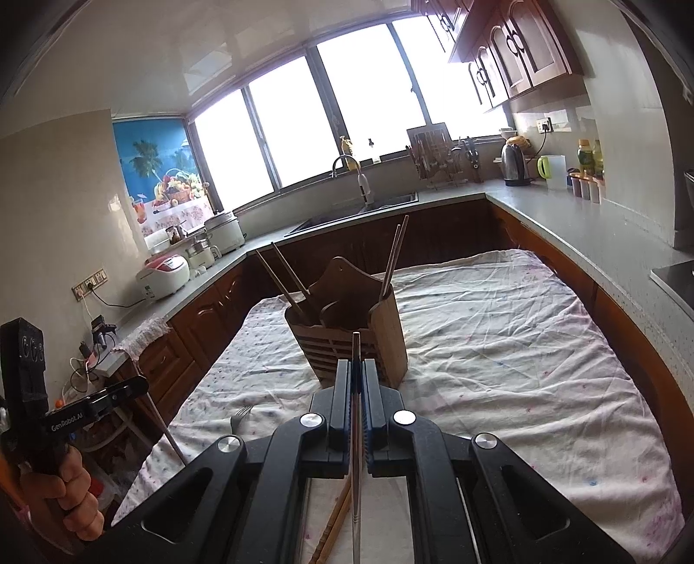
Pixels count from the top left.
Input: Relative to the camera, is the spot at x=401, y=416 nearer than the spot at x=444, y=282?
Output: yep
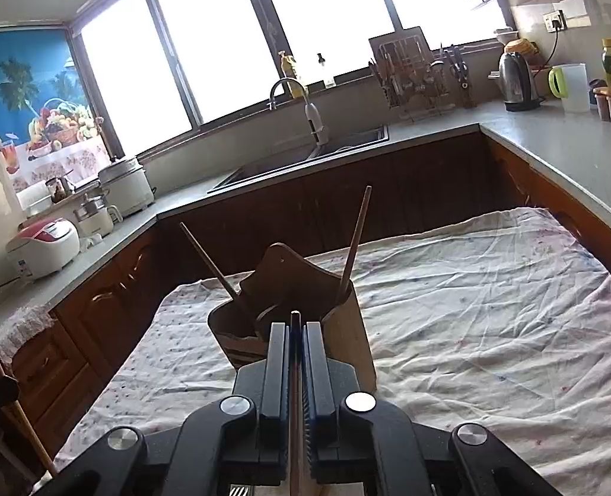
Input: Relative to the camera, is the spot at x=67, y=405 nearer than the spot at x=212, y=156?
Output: yep
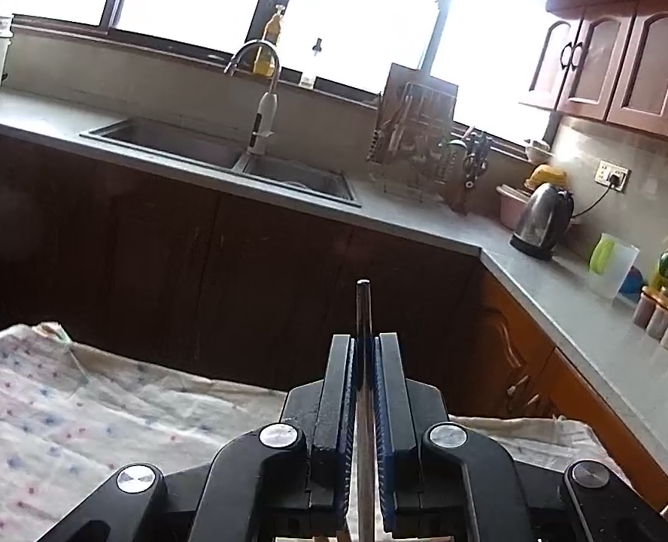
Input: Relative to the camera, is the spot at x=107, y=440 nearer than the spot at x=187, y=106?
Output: yep
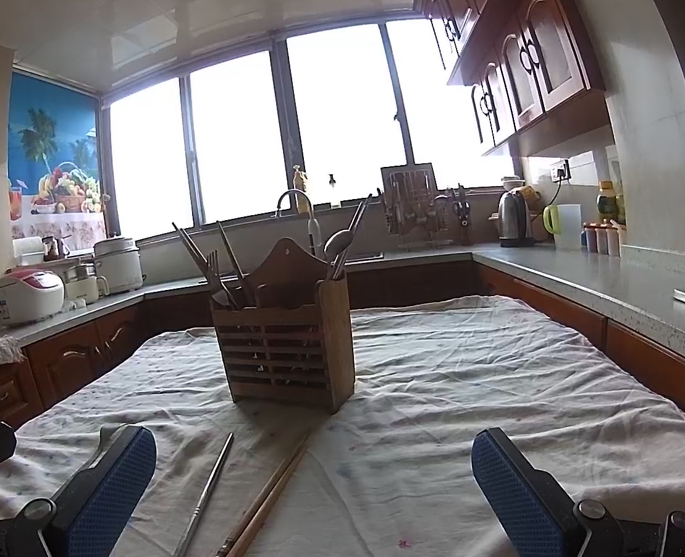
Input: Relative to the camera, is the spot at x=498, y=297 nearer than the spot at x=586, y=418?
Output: nope
